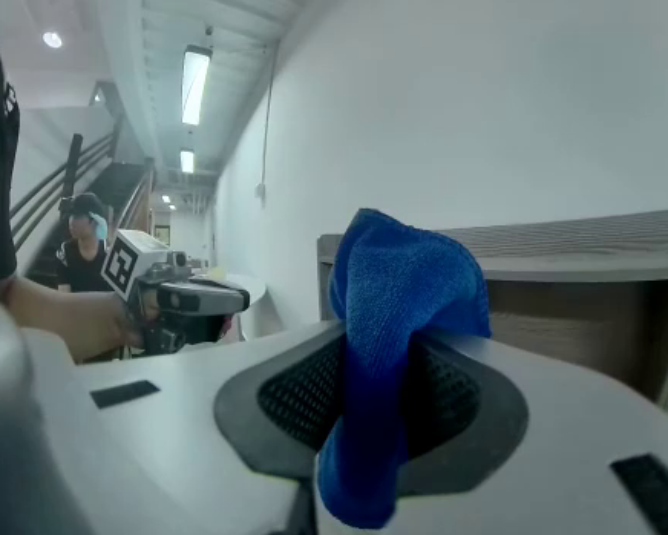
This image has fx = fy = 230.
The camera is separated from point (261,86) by 160.1 centimetres.
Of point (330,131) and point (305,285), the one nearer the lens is point (330,131).
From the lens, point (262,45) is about 136.9 centimetres away.
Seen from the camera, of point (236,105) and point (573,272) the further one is point (236,105).
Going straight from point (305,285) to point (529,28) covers 103.8 centimetres.
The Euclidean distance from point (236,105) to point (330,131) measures 233.3 centimetres.
